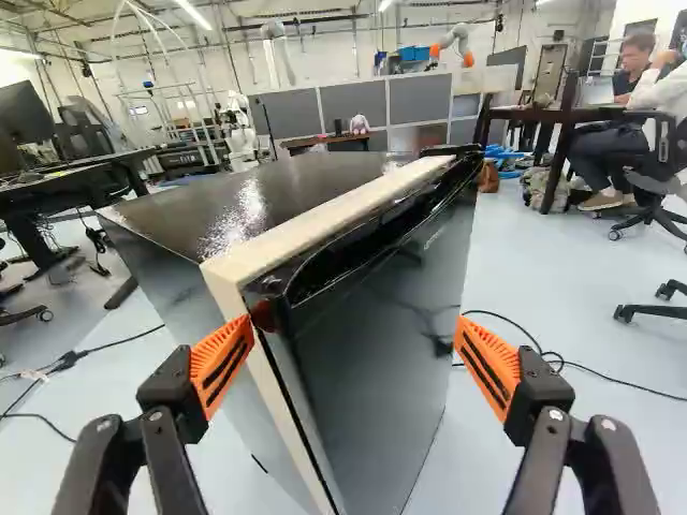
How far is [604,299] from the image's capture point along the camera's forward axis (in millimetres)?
1241

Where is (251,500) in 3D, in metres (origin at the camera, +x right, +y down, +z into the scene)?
(-0.279, 0.625, 0.680)

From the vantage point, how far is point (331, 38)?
580.7cm

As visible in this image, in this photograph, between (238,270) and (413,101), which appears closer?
(238,270)

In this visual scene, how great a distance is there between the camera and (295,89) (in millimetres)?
2858

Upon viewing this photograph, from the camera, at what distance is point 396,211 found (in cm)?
26.3

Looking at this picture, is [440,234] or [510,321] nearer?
[440,234]

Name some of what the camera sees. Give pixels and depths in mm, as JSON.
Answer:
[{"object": "fridge", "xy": [376, 343], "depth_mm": 270}]

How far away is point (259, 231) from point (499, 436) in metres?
0.93

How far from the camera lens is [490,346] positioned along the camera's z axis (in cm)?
14.2

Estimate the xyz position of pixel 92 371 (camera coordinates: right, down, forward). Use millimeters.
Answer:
(-1187, 462, 1124)

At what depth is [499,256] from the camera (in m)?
1.67

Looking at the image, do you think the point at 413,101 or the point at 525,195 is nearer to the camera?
the point at 525,195

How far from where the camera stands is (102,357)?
119.1 centimetres

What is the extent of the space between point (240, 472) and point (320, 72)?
758.4 centimetres

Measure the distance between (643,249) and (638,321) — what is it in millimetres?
825

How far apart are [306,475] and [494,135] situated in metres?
4.42

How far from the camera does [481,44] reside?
618.4 centimetres
